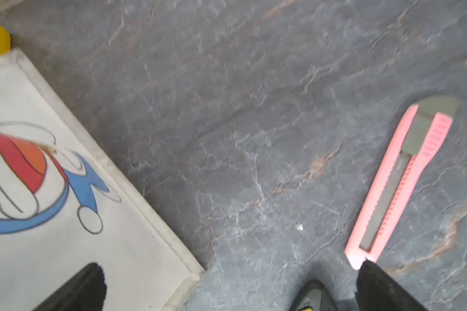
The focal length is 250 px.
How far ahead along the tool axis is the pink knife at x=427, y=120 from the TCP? ~0.139 metres
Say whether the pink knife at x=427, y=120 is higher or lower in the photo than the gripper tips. higher
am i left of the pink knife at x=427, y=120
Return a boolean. true
